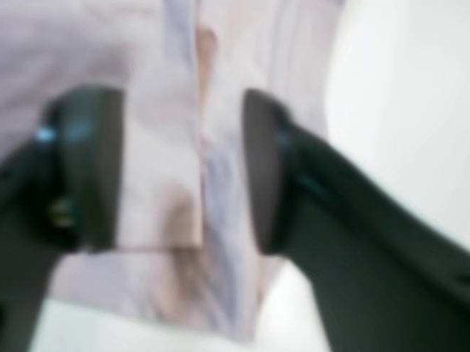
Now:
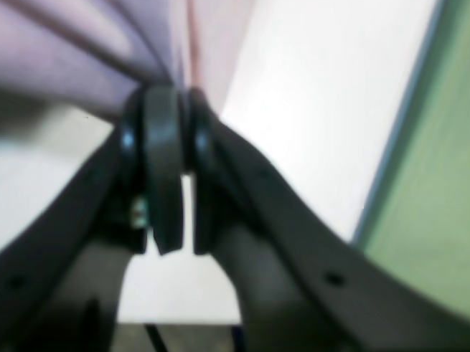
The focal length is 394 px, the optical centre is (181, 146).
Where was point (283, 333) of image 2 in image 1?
on the gripper
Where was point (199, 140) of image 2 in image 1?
on the gripper
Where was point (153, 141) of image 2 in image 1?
moved
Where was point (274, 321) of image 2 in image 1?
on the gripper
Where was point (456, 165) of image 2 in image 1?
out of view
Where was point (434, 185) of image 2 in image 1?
out of view
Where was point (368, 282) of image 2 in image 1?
on the gripper
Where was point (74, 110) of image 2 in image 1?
out of view
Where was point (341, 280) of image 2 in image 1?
on the gripper
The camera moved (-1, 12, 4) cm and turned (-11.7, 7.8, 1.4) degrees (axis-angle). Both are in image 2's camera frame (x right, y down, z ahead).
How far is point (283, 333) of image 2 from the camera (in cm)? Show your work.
Match in image 1: it moves with the camera, so can't triangulate
Depth by eye: about 6.5 cm
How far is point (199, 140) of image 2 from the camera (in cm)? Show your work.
Match in image 1: it moves with the camera, so can't triangulate
Depth by eye: about 9.7 cm
